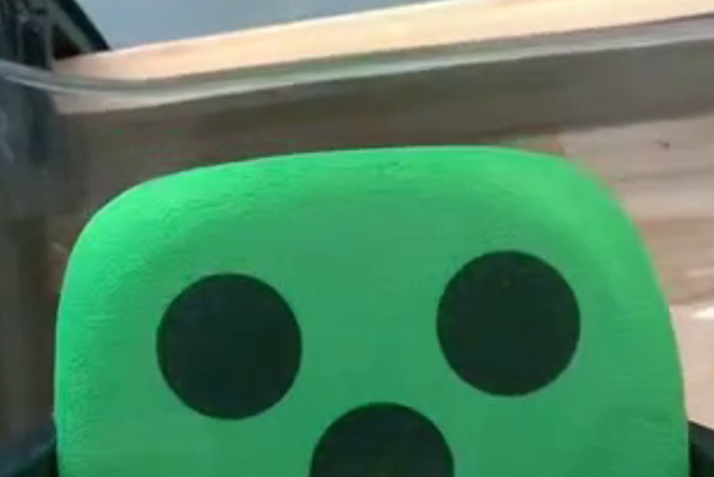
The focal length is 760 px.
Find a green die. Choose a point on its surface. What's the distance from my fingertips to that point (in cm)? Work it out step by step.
Where the fingertips would meet: at (371, 443), depth ≈ 11.0 cm
Green die: at (374, 459), depth ≈ 8.9 cm
Forward = object depth - fingertip depth = 8.9 - 11.0 = -2.1 cm
Right of the fingertips ≈ -0.1 cm
Down from the fingertips ≈ -0.2 cm
Total distance = sqrt(forward^2 + right^2 + down^2) = sqrt((-2.1)^2 + (-0.1)^2 + (-0.2)^2) = 2.1 cm
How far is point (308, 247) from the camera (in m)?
0.089
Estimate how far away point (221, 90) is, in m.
0.207
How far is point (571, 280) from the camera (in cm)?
8.7
